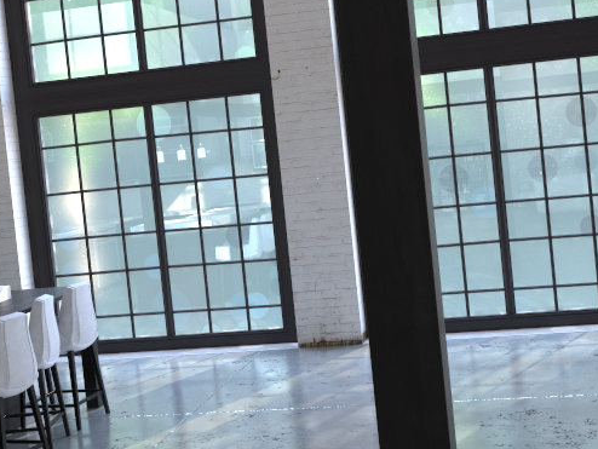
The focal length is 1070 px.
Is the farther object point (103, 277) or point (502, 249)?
point (103, 277)

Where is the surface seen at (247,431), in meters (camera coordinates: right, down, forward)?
(-0.32, 1.27, 6.64)

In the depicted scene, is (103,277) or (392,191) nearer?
(392,191)

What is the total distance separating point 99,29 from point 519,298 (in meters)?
4.39

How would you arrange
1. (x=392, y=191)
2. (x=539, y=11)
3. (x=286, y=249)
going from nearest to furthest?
(x=392, y=191)
(x=539, y=11)
(x=286, y=249)

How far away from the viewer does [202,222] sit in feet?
31.4

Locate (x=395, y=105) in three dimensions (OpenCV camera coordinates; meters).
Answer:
(0.21, -0.26, 2.35)

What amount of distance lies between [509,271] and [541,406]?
102 inches

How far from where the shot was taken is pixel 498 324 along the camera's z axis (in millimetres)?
9059

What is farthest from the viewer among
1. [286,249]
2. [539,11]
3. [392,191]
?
[286,249]

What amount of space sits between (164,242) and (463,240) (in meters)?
2.65

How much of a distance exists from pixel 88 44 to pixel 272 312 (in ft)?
9.62

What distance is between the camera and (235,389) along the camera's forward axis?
7831 millimetres

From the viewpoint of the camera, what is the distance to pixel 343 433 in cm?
637

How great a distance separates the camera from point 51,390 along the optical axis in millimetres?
7554

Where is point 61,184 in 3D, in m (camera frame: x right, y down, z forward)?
(-2.18, -0.37, 9.80)

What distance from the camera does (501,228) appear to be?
9.01 meters

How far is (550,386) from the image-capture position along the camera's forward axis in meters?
6.99

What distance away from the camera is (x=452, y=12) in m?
8.95

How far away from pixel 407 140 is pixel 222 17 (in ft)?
23.8

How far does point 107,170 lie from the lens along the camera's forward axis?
970cm

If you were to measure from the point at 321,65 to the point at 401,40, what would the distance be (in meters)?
6.62

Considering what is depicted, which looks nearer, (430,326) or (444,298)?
(430,326)
